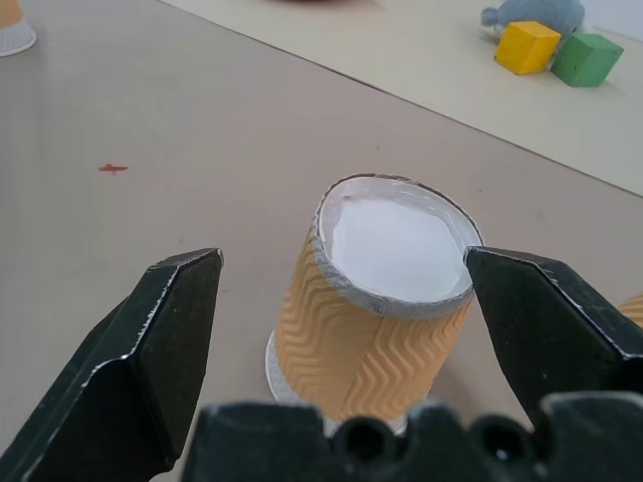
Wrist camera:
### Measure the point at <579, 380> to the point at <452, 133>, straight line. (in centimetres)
30

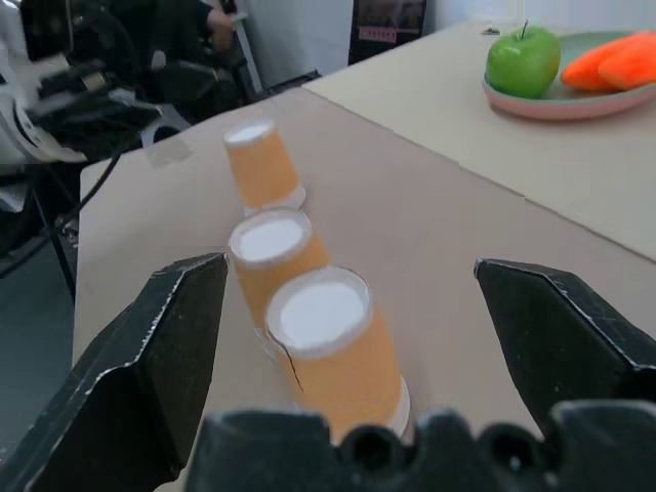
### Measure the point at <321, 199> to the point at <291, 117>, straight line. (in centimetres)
26

